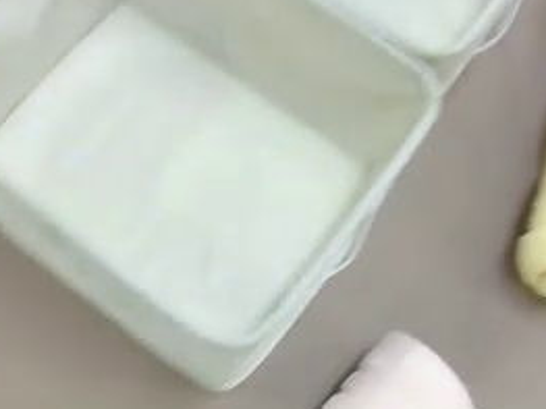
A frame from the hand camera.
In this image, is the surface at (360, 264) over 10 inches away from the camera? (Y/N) Y
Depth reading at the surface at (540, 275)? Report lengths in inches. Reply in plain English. The surface at (540, 275) is at a depth of 20.9 inches.
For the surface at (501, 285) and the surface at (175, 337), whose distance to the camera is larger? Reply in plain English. Comparing how far the surface at (501, 285) and the surface at (175, 337) are from the camera, the farther is the surface at (501, 285).
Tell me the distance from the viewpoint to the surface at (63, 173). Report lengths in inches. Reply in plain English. The surface at (63, 173) is at a depth of 21.7 inches.
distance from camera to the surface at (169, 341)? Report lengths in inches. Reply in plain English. From the lens, the surface at (169, 341) is about 18.0 inches away.
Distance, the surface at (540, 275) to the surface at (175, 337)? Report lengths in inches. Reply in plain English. The straight-line distance between the surface at (540, 275) and the surface at (175, 337) is 10.8 inches.
